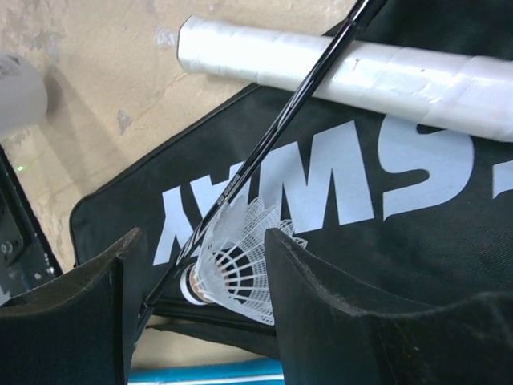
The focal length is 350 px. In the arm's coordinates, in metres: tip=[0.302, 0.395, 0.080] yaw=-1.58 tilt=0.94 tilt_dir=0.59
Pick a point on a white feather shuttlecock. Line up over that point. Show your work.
White feather shuttlecock: at (241, 228)
Spot straight below the gripper: (271, 210)
Gap right in the image ≈ -0.017 m
Gap up in the image ≈ -0.012 m
Image right, in the arm's axes = (cos(yaw), sin(yaw)) = (cos(-1.58), sin(-1.58)) = (-0.009, -1.000)
Image up, in the arm's axes = (-sin(yaw), cos(yaw)) = (1.000, -0.009)
Move = gap right · image right + gap up · image up = -0.017 · (-0.009, -1.000) + (-0.012) · (1.000, -0.009) = (-0.012, 0.017) m
Goal = tip + move = (0.302, 0.395) + (-0.012, 0.017) = (0.290, 0.412) m
Length of the move = √((-0.012)² + 0.017²) = 0.021 m
Lined up to begin with (within 0.02 m)? 0.021 ≥ 0.02, so no
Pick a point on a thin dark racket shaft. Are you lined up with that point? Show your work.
Thin dark racket shaft: at (326, 62)
Spot straight below the gripper: (271, 210)
Gap right in the image ≈ 0.037 m
Gap up in the image ≈ 0.070 m
Image right, in the arm's axes = (cos(yaw), sin(yaw)) = (cos(-1.58), sin(-1.58)) = (-0.009, -1.000)
Image up, in the arm's axes = (-sin(yaw), cos(yaw)) = (1.000, -0.009)
Move = gap right · image right + gap up · image up = 0.037 · (-0.009, -1.000) + 0.070 · (1.000, -0.009) = (0.070, -0.038) m
Goal = tip + move = (0.302, 0.395) + (0.070, -0.038) = (0.372, 0.357) m
Length of the move = √(0.070² + (-0.038)²) = 0.080 m
Lined up (within 0.02 m)? 0.080 ≥ 0.02, so no
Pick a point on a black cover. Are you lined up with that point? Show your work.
Black cover: at (428, 232)
Spot straight below the gripper: (271, 210)
Gap right in the image ≈ 0.077 m
Gap up in the image ≈ 0.000 m
Image right, in the arm's axes = (cos(yaw), sin(yaw)) = (cos(-1.58), sin(-1.58)) = (-0.009, -1.000)
Image up, in the arm's axes = (-sin(yaw), cos(yaw)) = (1.000, -0.009)
Move = gap right · image right + gap up · image up = 0.077 · (-0.009, -1.000) + 0.000 · (1.000, -0.009) = (-0.001, -0.077) m
Goal = tip + move = (0.302, 0.395) + (-0.001, -0.077) = (0.301, 0.318) m
Length of the move = √((-0.001)² + (-0.077)²) = 0.077 m
Lined up (within 0.02 m)? 0.077 ≥ 0.02, so no
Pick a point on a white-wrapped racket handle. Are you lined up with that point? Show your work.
White-wrapped racket handle: at (473, 95)
Spot straight below the gripper: (271, 210)
Gap right in the image ≈ 0.086 m
Gap up in the image ≈ 0.055 m
Image right, in the arm's axes = (cos(yaw), sin(yaw)) = (cos(-1.58), sin(-1.58)) = (-0.009, -1.000)
Image up, in the arm's axes = (-sin(yaw), cos(yaw)) = (1.000, -0.009)
Move = gap right · image right + gap up · image up = 0.086 · (-0.009, -1.000) + 0.055 · (1.000, -0.009) = (0.054, -0.086) m
Goal = tip + move = (0.302, 0.395) + (0.054, -0.086) = (0.356, 0.309) m
Length of the move = √(0.054² + (-0.086)²) = 0.102 m
Lined up (within 0.02 m)? 0.102 ≥ 0.02, so no
